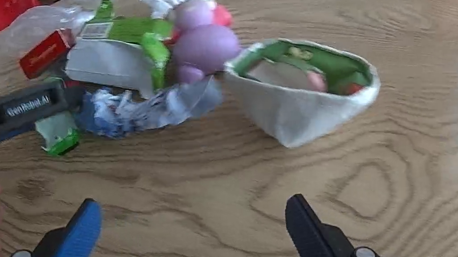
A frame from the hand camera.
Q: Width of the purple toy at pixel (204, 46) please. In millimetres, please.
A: Best guess: 47 mm.
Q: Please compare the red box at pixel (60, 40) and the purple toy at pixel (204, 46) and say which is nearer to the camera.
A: Pretty sure it's the purple toy.
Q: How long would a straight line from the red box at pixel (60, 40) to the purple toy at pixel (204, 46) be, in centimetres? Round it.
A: Approximately 14 cm.
